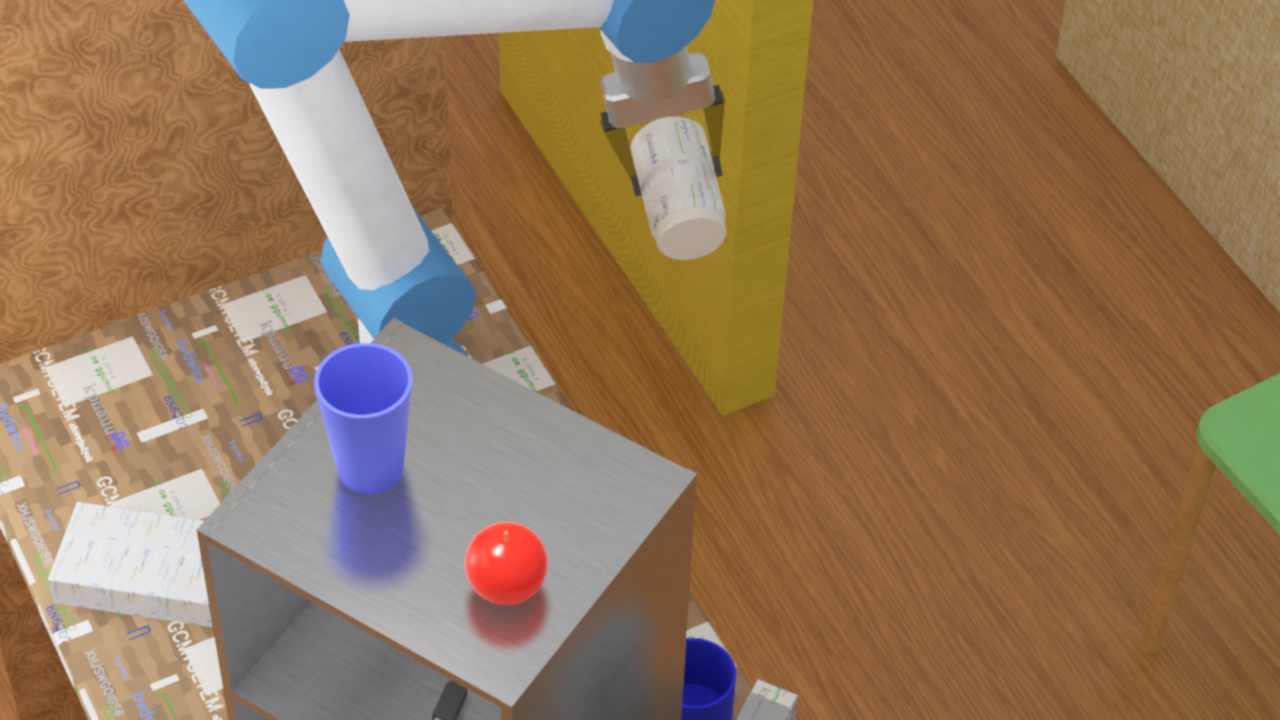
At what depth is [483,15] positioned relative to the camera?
2.360 meters

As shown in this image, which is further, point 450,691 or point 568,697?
point 450,691

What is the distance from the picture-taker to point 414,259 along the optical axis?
2.547 meters

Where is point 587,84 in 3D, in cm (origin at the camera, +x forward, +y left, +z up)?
(388.6, 7.4, 39.1)

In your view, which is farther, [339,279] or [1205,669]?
[1205,669]

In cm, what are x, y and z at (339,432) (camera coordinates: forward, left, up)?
(205.5, 22.5, -5.4)

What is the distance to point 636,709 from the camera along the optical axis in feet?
7.465

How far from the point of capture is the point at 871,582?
368.1cm

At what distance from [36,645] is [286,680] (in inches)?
37.43

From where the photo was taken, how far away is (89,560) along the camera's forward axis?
2.565 meters

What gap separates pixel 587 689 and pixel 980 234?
82.11 inches

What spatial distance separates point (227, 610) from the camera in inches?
85.79

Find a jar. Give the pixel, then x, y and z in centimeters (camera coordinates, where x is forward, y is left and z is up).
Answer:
[679,188], at (271.3, -3.9, 17.0)

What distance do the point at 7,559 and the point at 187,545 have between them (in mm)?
492

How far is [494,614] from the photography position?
204.8cm

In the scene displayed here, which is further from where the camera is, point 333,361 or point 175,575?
point 175,575

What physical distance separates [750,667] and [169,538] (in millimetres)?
1188

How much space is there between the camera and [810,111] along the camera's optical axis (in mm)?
4257

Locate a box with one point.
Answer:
(131, 565)
